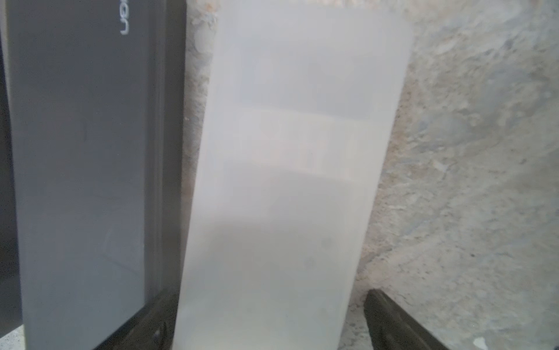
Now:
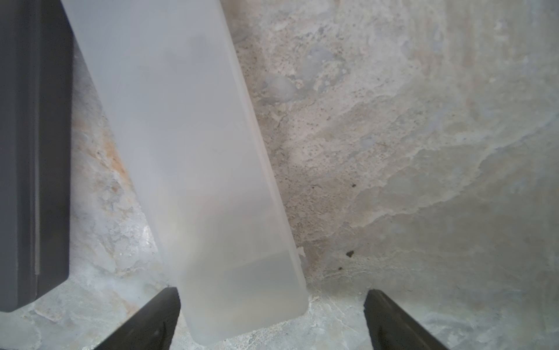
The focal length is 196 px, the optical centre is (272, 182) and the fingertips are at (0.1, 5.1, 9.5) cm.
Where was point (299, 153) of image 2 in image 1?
[476, 212]
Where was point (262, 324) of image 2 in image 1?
out of view
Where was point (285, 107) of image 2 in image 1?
[453, 152]
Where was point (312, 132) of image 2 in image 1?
[496, 183]
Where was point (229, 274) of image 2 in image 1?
out of view
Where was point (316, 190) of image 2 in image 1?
[504, 261]
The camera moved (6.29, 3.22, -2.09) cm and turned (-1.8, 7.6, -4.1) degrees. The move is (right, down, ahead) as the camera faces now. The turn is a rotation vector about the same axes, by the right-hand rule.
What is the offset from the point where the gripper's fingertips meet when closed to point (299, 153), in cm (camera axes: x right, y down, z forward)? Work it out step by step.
In image 1: (476, 212)
Lens distortion: small
Corrected for the turn = (476, 212) rotated by (1.8, -7.6, 4.1) degrees = (425, 215)
Parallax in x = 425 - 299 = 126 px
Pixels from centre = 425 - 272 = 153 px
Depth = (focal length * move right - pixels from centre * move ahead) / parallax = (196 * 6.29 - 153 * (-2.09)) / 126 = (1232.84 - (-319.77)) / 126 = 1552.61 / 126 = 12.3 cm
Right of the camera = (x - centre x) * depth / focal length = (299 - 272) * 12.3 / 196 = 1.7 cm
Down from the camera = (y - centre y) * depth / focal length = (153 - 182) * 12.3 / 196 = -1.8 cm
From the fingertips = (right, down, depth) - fingertips = (1.7, -1.8, 12.3) - (0.1, 5.1, 9.5) = (1.6, -6.9, 2.8) cm
Is that point where the fingertips would close? no
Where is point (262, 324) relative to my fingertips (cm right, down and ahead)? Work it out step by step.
In image 1: out of view, so can't triangulate
Depth ~ 12.8 cm
Right of the camera ~ -0.6 cm
Down from the camera ~ 8.6 cm
From the fingertips = (right, down, depth) - fingertips = (-0.6, 8.6, 12.8) - (0.1, 5.1, 9.5) = (-0.7, 3.5, 3.3) cm
Is that point where the fingertips would close? no
